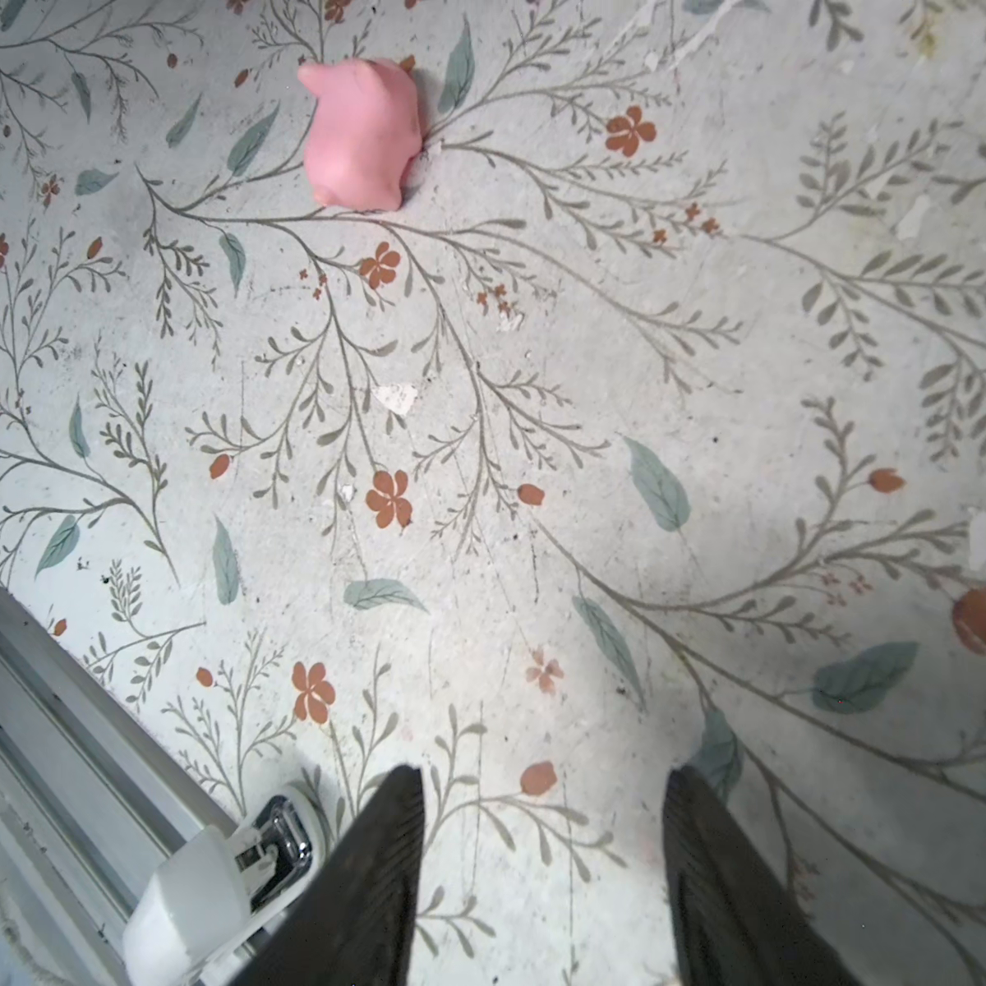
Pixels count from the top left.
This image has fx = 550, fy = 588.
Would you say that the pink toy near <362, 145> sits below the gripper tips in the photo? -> no
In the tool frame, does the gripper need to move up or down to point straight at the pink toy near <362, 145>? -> up
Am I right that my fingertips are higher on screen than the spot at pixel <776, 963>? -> yes
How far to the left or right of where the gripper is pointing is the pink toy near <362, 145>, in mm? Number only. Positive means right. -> -52
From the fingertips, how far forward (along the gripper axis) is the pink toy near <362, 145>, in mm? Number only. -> 129
